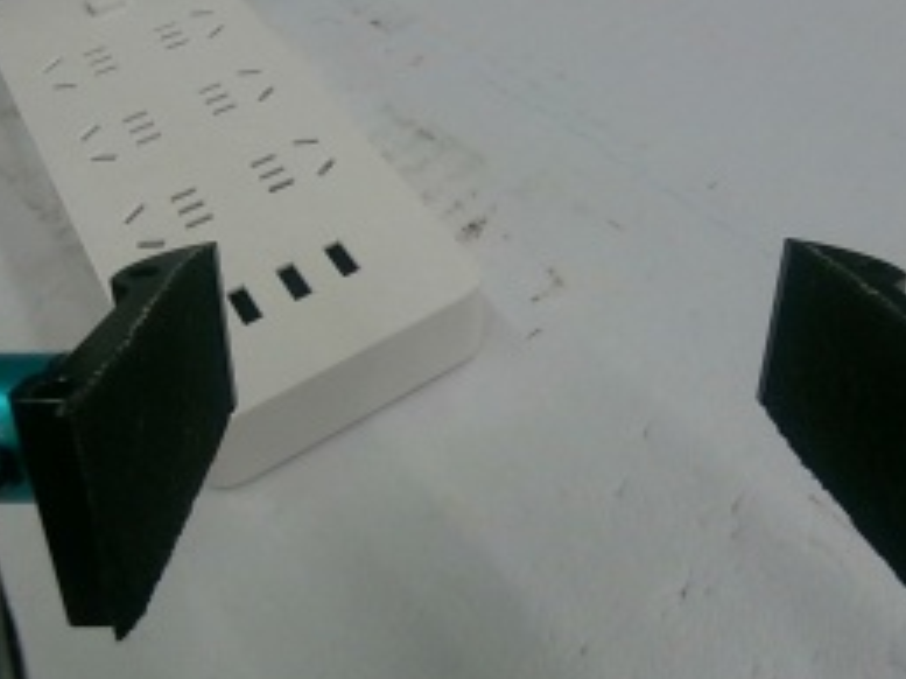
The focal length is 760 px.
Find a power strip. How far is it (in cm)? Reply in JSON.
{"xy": [204, 148], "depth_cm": 22.8}
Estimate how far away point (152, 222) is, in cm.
21.0
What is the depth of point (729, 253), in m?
0.24
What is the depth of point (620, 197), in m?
0.25
